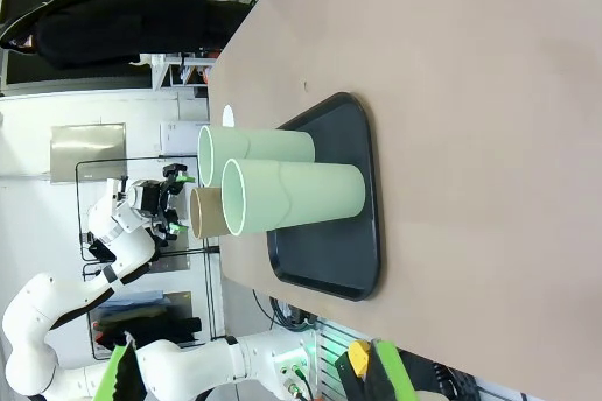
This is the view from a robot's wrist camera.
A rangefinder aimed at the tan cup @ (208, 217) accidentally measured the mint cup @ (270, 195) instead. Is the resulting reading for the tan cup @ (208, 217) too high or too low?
Too low.
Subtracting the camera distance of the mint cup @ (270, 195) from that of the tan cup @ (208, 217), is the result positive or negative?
Positive.
